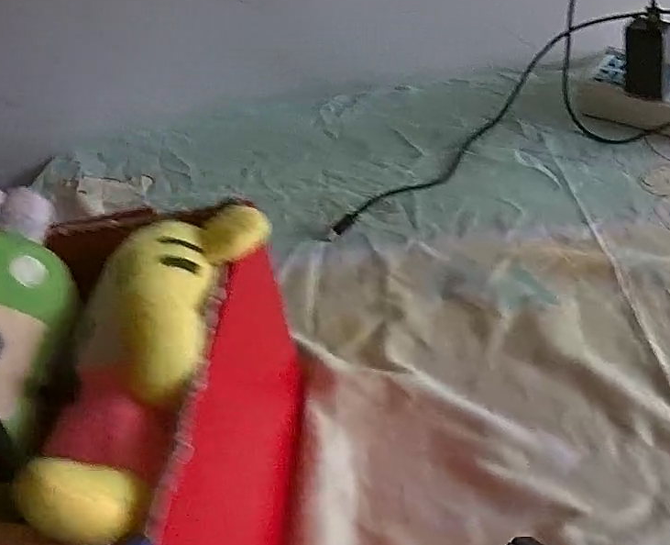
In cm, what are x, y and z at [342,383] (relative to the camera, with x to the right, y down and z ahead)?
(0.4, 6.3, 38.5)

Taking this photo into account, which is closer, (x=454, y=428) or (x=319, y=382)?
(x=454, y=428)

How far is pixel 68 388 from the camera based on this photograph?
10.35 inches

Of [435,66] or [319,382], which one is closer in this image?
[319,382]

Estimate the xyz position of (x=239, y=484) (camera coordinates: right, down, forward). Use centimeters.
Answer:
(-3.9, 8.5, 26.5)

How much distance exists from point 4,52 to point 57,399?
0.591 metres

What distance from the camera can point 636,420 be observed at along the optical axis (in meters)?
0.335

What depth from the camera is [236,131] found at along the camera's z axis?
0.697 meters

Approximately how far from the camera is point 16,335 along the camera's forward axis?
259 mm

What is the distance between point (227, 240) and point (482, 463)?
6.66 inches

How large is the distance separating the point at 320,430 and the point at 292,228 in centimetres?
21.2

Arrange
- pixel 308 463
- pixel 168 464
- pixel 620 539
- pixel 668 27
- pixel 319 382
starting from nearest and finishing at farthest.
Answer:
1. pixel 168 464
2. pixel 620 539
3. pixel 308 463
4. pixel 319 382
5. pixel 668 27

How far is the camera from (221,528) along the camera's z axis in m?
0.238

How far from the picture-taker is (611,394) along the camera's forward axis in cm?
35.2

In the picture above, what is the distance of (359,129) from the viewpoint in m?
0.652

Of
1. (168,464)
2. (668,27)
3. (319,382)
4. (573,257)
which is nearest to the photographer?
(168,464)

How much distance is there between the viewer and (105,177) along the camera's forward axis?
679mm

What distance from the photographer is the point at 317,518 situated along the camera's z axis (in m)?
0.321

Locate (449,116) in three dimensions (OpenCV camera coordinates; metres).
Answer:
(0.108, -0.150, 0.640)

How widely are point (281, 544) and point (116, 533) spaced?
136 millimetres

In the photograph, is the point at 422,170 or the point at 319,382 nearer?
the point at 319,382

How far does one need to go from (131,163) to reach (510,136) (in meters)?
0.380

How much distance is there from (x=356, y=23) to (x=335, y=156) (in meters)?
0.168
